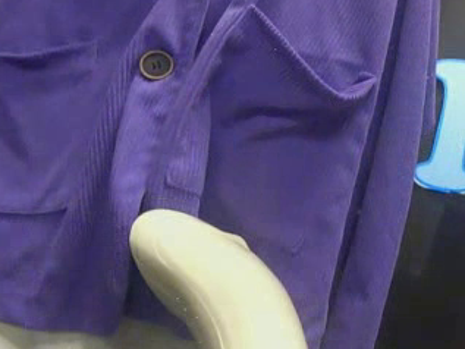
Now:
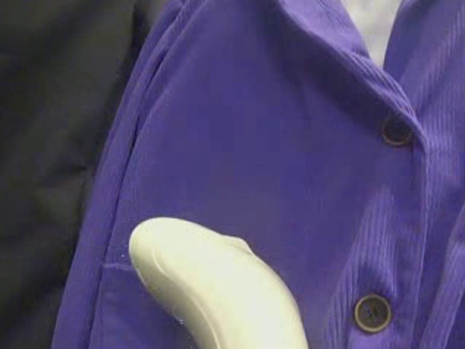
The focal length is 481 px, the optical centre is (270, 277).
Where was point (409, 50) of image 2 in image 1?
out of view
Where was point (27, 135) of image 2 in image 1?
out of view
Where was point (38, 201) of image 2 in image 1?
out of view
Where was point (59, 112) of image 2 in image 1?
out of view
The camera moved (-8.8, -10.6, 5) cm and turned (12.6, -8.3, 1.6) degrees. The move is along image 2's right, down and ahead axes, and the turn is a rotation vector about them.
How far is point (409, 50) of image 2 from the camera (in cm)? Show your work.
Same point in image 1: out of view, so can't triangulate
Depth by eye ≈ 27.9 cm
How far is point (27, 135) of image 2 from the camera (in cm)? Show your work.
Same point in image 1: out of view, so can't triangulate
Depth by eye ≈ 74.3 cm
